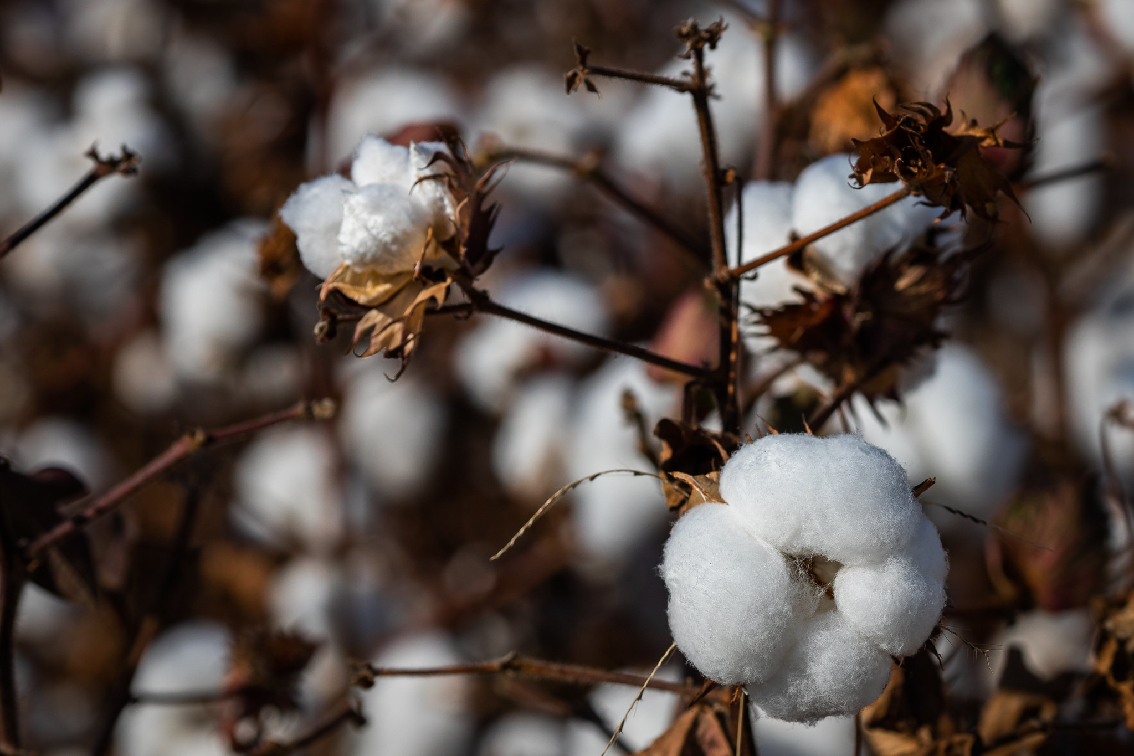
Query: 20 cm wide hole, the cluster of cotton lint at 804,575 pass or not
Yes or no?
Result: yes
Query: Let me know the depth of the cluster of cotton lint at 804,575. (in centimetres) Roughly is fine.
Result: ~38 cm
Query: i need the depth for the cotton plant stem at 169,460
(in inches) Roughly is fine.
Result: ~19 in
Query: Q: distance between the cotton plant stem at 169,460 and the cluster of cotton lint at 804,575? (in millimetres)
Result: ~208 mm
